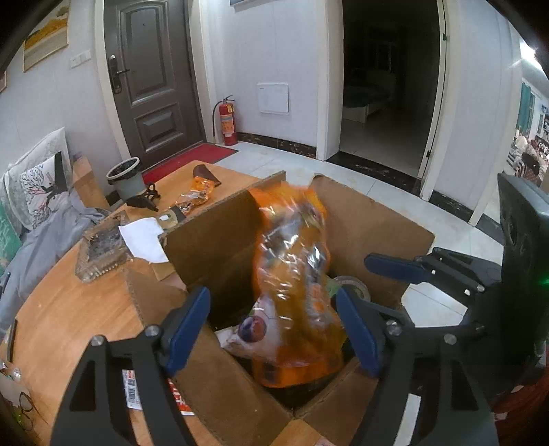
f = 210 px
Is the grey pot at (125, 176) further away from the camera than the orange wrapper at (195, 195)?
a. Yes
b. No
a

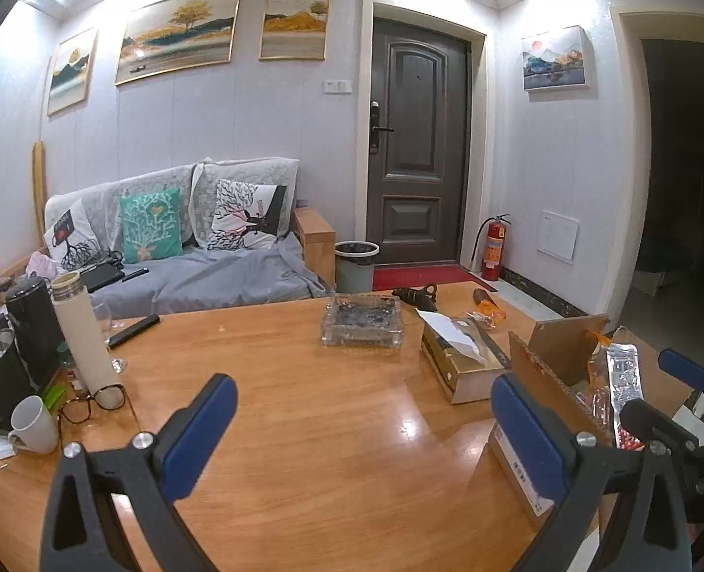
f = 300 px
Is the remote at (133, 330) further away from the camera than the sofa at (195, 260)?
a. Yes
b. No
b

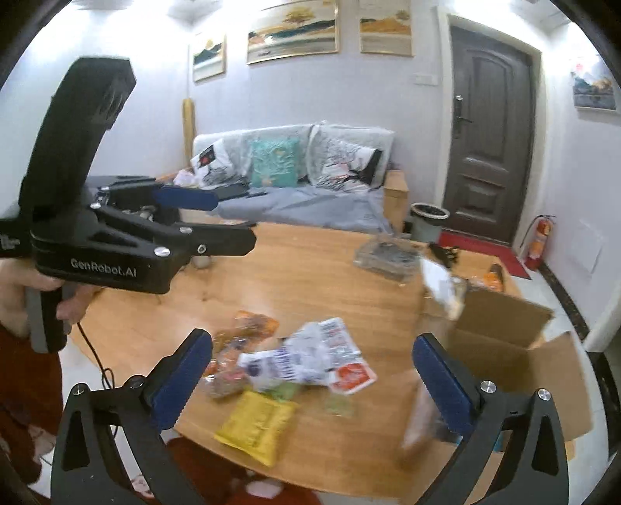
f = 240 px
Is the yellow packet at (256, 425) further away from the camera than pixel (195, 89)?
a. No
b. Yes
a

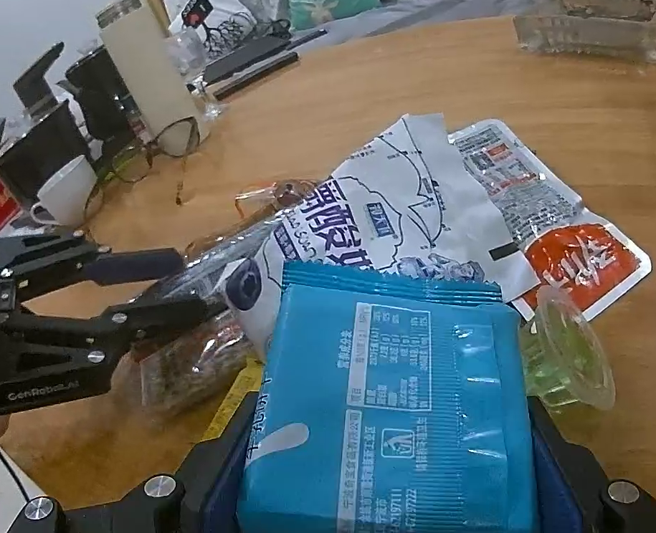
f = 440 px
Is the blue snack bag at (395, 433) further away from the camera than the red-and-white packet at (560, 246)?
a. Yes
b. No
b

